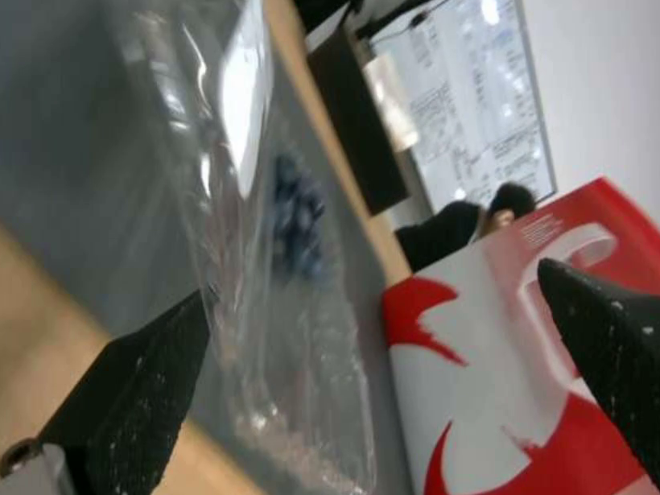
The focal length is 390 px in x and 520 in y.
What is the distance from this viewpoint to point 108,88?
0.600ft

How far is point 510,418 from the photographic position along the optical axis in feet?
1.159

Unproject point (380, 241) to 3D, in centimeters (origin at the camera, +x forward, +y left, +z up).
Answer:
(68.4, -8.9, 0.7)

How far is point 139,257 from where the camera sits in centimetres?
16.5

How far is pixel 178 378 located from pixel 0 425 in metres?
0.051

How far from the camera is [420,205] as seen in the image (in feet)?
10.431

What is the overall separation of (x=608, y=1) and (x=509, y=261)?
111.53 inches

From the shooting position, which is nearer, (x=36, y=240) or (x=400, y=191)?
(x=36, y=240)

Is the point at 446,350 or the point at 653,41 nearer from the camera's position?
the point at 446,350

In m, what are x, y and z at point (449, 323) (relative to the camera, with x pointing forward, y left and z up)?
(0.434, -0.135, -0.064)

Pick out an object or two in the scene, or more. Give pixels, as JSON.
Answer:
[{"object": "raised lid", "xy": [238, 103]}]

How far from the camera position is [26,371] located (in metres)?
0.112

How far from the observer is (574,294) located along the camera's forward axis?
0.330ft

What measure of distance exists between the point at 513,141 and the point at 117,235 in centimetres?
316.1

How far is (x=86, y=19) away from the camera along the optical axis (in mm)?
185

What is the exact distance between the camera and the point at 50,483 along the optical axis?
5.9 cm

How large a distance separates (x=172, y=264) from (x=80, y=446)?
0.124 metres

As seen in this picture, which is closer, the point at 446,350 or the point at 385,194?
the point at 446,350
